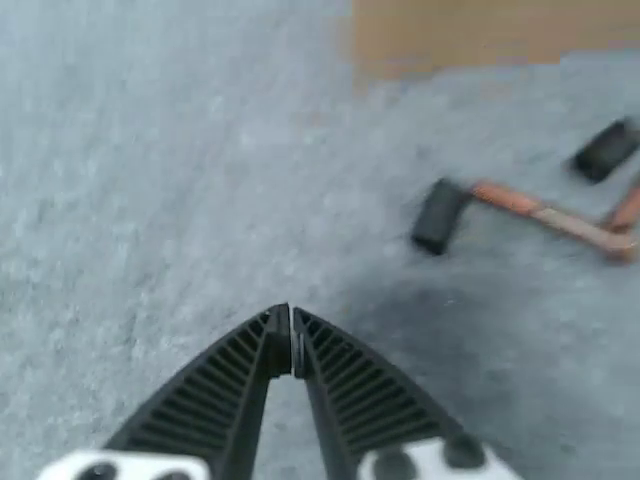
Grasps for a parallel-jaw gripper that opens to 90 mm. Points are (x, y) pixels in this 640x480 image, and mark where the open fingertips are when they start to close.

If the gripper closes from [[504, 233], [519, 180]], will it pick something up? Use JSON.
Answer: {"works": true}

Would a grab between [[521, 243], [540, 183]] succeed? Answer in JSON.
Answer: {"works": true}

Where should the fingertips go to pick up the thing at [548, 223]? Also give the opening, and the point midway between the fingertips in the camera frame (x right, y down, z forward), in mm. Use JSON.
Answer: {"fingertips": [[509, 236], [527, 182]], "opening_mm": 32, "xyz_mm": [96, -15, 218]}

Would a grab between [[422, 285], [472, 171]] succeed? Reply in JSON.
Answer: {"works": true}

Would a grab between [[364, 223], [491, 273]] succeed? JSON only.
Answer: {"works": true}

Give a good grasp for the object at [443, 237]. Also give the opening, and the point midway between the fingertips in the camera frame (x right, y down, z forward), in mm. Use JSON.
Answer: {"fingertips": [[399, 205], [478, 238]], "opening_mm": 40, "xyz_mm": [57, -9, 216]}

